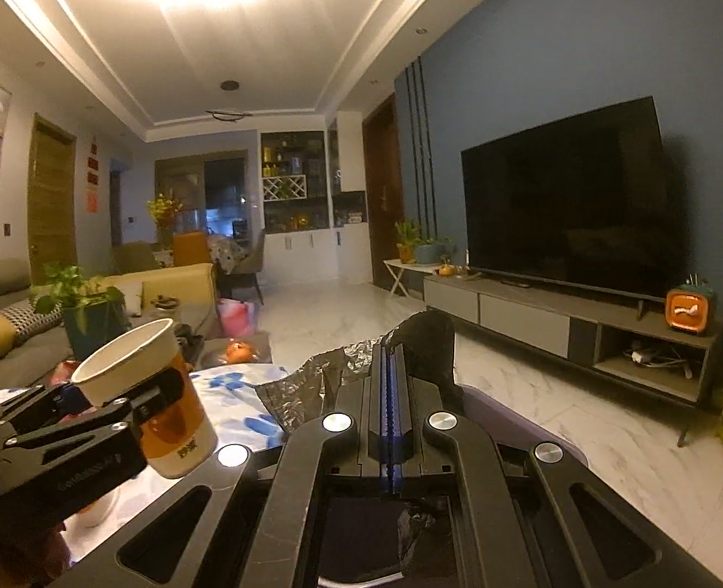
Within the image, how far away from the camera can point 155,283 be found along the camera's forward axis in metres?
2.010

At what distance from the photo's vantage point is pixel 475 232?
7.095 ft

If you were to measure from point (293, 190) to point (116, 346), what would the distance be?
16.809 ft

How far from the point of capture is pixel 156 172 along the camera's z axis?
14.245 feet

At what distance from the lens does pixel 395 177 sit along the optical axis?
12.201 ft

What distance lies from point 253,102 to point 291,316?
3.026 meters

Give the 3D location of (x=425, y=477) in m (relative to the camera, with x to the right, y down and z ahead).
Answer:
(0.014, 0.042, 0.069)

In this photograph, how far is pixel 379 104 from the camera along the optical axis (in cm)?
386.7

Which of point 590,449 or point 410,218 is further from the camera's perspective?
point 410,218

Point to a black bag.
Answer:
(427,348)

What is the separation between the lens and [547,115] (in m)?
1.513

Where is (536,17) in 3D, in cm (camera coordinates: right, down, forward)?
(101.3, -164.0, 130.2)

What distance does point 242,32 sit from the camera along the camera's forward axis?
7.370ft

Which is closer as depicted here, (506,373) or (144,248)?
(506,373)

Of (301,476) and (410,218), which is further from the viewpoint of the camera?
(410,218)

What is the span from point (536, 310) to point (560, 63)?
1.373 meters

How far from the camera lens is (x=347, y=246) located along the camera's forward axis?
4.825 m

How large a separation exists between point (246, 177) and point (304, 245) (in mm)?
1415
